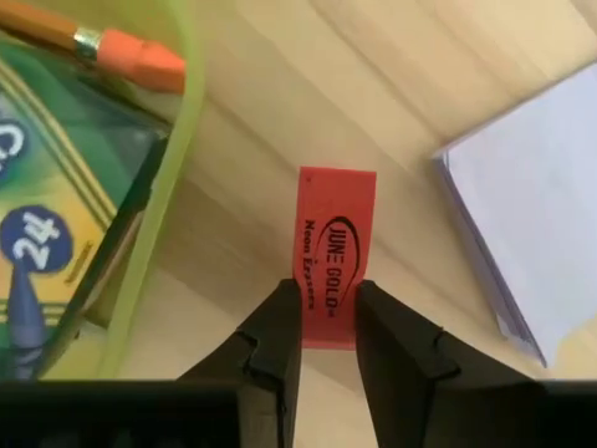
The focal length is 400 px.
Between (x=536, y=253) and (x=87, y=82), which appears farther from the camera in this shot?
(x=536, y=253)

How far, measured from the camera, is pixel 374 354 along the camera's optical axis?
8.9 centimetres

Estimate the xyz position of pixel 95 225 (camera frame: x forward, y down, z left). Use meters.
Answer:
(0.093, 0.000, 0.048)

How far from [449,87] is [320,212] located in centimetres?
7.7

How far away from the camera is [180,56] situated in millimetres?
113

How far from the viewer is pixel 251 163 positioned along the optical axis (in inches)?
4.99

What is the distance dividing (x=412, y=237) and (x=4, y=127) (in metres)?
0.12

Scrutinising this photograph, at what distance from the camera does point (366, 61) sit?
0.432ft

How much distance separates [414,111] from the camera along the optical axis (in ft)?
0.46

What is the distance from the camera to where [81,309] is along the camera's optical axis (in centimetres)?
10.2

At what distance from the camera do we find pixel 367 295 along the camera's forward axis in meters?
0.10

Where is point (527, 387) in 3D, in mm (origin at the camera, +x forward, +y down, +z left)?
(43, 17, -24)

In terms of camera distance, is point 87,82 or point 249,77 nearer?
point 87,82

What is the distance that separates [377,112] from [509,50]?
0.06 meters

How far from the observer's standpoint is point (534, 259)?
15.5cm

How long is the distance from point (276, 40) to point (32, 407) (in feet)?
0.38

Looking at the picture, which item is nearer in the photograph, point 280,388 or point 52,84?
point 280,388
